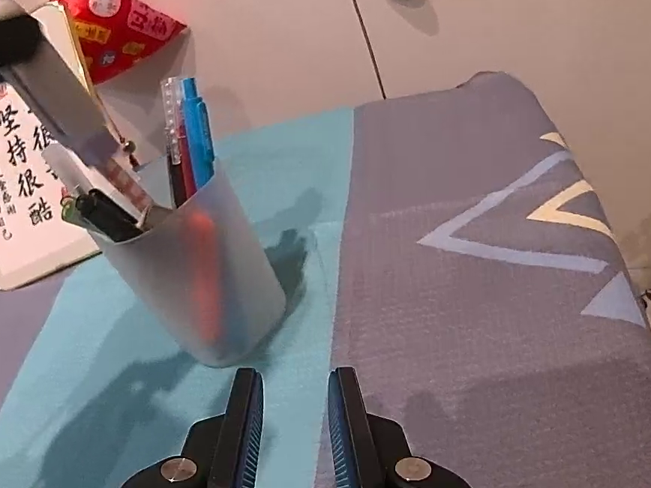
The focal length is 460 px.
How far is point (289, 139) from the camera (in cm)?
42.5
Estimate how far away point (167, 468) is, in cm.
7.7
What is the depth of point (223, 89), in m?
0.637
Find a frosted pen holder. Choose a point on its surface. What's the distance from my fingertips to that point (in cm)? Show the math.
Where the fingertips would meet: pixel (301, 387), depth ≈ 12.9 cm
Frosted pen holder: pixel (202, 272), depth ≈ 20.9 cm
Forward = object depth − fingertip depth = 20.9 − 12.9 = 8.0 cm
Right of the fingertips ≈ -4.4 cm
Down from the fingertips ≈ -3.1 cm
Total distance = √(forward² + right² + down²) = √(8.0² + (-4.4)² + (-3.1)²) = 9.6 cm
